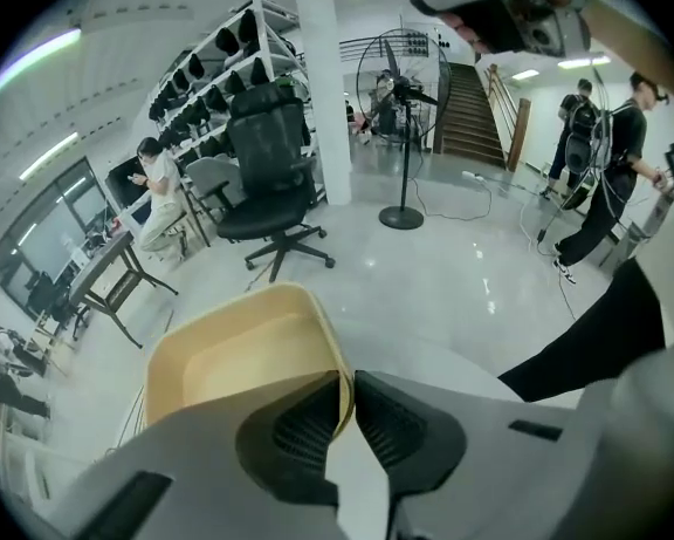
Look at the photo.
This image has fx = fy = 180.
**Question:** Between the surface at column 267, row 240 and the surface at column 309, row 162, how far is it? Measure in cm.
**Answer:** around 104.8 centimeters

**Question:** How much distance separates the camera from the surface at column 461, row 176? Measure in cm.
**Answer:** around 161.3 centimeters

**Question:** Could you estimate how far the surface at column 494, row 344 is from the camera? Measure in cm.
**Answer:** around 72.1 centimeters

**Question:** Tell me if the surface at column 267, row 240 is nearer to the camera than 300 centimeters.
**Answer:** yes

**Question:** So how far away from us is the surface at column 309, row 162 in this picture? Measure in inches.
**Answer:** around 29.8 inches

